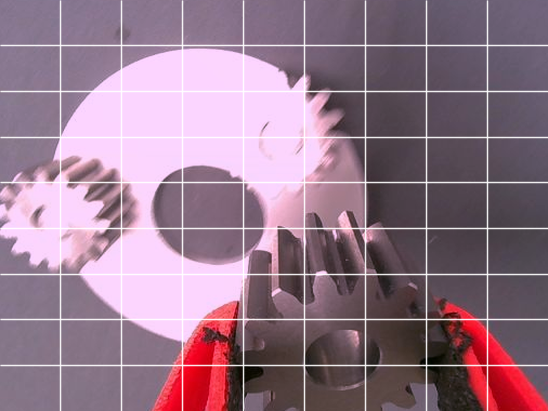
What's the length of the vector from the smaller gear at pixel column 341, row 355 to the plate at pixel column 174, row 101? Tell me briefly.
approx 12.0 centimetres
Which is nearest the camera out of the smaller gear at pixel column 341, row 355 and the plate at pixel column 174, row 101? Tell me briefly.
The smaller gear, I think.
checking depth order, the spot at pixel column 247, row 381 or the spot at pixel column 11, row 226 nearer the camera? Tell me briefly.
The nearer one is the spot at pixel column 247, row 381.
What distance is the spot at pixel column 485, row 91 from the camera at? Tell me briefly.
Depth: 16.3 centimetres.
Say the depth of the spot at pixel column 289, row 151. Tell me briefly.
It's roughly 16.8 centimetres from the lens.
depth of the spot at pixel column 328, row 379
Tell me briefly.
Its depth is about 8.5 centimetres.
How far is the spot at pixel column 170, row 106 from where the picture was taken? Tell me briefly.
Its depth is about 16.7 centimetres.
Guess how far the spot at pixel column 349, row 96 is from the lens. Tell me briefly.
16.7 centimetres or so.
